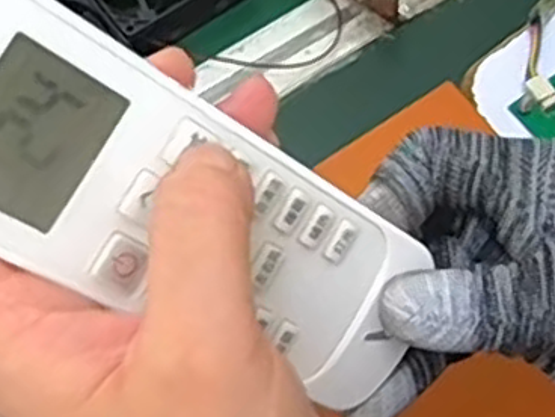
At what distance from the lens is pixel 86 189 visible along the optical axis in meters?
0.215

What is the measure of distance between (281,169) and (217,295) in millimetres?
53

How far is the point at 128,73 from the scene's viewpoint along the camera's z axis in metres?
0.212

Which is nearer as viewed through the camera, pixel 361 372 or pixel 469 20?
pixel 361 372

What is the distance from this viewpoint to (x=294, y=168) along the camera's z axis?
0.777 feet

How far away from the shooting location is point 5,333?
0.201m

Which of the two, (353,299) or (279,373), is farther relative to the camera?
(353,299)

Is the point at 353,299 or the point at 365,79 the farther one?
the point at 365,79

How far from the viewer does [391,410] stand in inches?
10.62

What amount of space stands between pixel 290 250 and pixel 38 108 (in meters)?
0.073

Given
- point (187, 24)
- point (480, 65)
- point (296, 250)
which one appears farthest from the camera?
point (187, 24)

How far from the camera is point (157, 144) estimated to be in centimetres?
21.9

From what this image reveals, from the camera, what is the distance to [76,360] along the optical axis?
0.198 metres

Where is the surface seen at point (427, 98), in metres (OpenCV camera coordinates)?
(0.073, -0.053, 0.425)

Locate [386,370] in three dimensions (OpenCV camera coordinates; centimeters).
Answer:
(3.3, 4.9, 26.6)

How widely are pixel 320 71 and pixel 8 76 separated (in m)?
0.283

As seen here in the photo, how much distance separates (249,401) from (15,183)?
0.074 meters

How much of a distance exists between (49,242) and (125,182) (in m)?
0.022

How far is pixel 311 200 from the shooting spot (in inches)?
9.36

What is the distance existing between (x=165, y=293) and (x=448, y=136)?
0.120m

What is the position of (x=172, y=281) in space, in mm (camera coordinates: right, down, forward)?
(-22, 15, 192)

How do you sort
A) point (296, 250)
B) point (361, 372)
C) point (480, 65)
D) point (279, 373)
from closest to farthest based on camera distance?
1. point (279, 373)
2. point (296, 250)
3. point (361, 372)
4. point (480, 65)

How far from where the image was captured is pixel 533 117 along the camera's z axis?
1.380 ft
